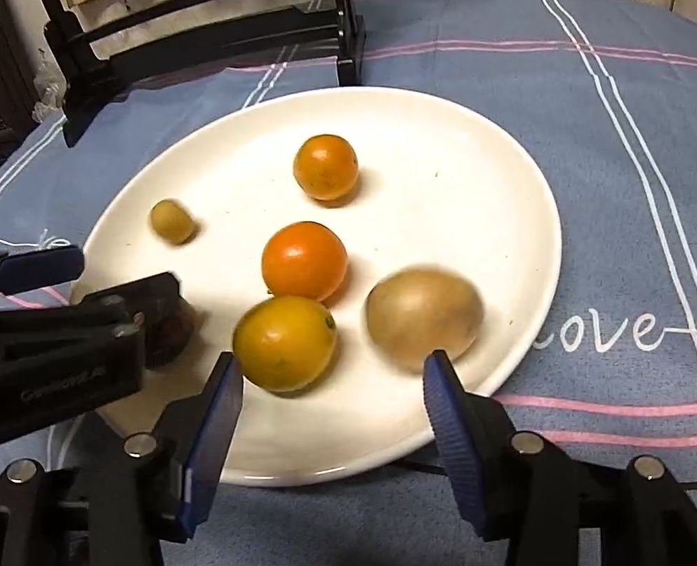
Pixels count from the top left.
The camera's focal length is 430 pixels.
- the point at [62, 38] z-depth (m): 0.370
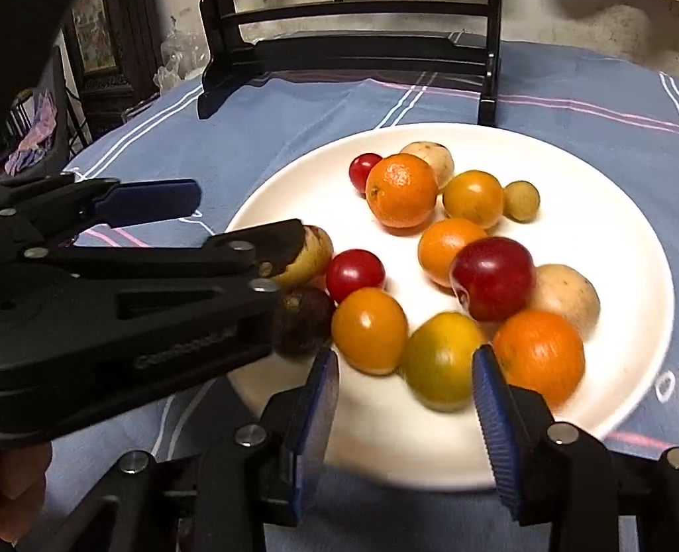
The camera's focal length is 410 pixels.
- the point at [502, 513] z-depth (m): 0.141
